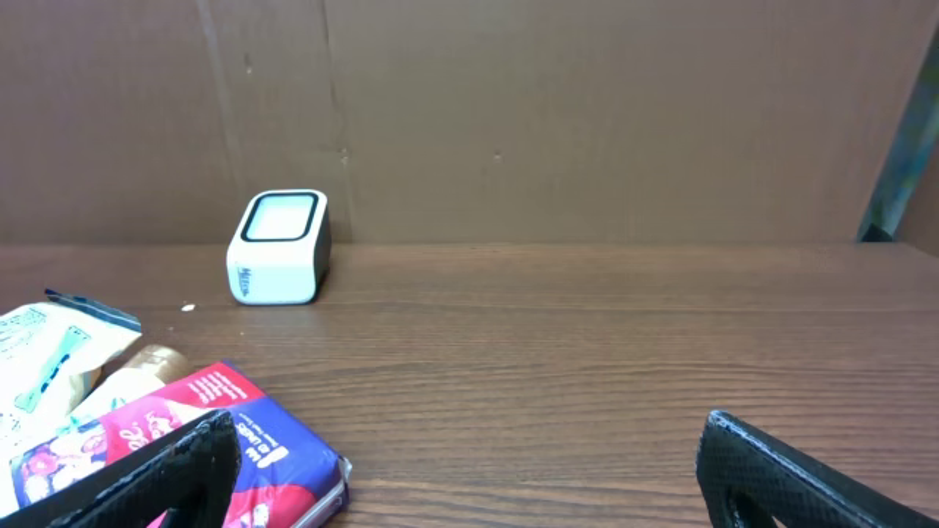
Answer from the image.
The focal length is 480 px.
Pushing a blind up over this picture from the bottom, which disappears first: the packet at x=66, y=335 or the white barcode scanner?
the packet
A list of the two items meant to run from left to right was accidentally written right to left. Which item heads that mistaken list, the packet at x=66, y=335 or the white barcode scanner?
the white barcode scanner
After turning the picture upside down, would the packet at x=66, y=335 end up nearer the bottom edge than the white barcode scanner?
no
Imagine arms parked at each side of the frame. Which arm, right or left, would need to stretch more to reach the packet at x=66, y=335?
right
